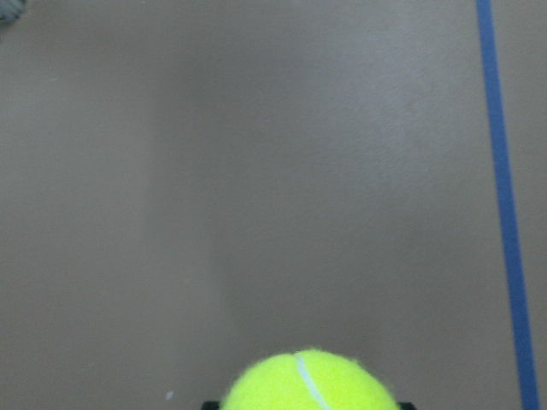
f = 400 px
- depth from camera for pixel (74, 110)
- 30.6 centimeters
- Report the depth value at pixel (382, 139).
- 27.1 centimeters
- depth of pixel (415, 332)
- 24.7 centimeters
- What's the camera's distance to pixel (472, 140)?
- 26.3 centimeters
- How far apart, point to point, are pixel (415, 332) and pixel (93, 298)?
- 21.5 centimeters
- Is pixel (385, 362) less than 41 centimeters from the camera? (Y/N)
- Y
